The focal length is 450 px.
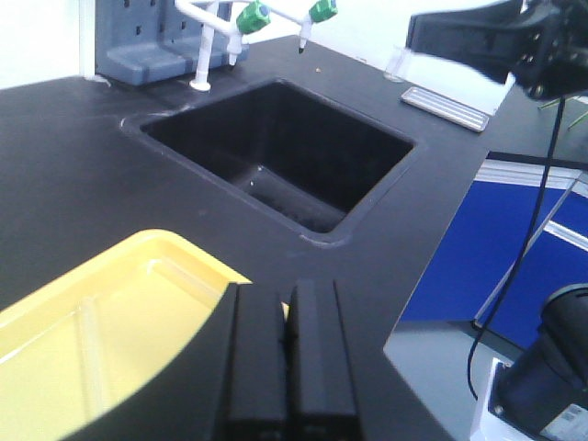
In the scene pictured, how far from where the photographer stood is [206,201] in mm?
658

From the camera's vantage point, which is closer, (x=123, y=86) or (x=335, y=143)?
(x=123, y=86)

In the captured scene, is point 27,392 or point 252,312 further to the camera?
point 27,392

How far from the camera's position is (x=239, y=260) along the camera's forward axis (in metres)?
0.576

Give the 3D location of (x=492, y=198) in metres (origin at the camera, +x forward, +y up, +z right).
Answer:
(1.240, 0.007, 0.569)

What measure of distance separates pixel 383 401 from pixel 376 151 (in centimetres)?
102.0

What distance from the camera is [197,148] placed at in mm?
965

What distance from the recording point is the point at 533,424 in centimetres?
46.9

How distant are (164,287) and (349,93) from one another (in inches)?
32.88

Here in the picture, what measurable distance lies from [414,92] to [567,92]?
1.023 meters

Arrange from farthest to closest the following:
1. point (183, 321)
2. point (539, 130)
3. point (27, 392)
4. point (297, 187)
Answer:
1. point (539, 130)
2. point (297, 187)
3. point (183, 321)
4. point (27, 392)

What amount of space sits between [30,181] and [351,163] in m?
0.716

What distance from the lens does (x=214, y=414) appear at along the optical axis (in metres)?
0.072

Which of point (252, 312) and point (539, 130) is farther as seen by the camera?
point (539, 130)

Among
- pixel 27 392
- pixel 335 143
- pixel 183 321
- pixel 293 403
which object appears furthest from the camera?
pixel 335 143

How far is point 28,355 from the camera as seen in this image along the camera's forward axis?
1.330 ft

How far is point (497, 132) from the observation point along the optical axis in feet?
4.000

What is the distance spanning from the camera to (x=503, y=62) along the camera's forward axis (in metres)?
0.337

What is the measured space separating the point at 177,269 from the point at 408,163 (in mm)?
575

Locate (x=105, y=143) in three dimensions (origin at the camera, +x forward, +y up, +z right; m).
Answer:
(0.714, 0.091, -0.278)

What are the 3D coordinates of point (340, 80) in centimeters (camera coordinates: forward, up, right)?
(125.4, 33.5, 15.8)

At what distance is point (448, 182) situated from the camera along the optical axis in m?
0.904

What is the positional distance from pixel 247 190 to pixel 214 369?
106.9cm
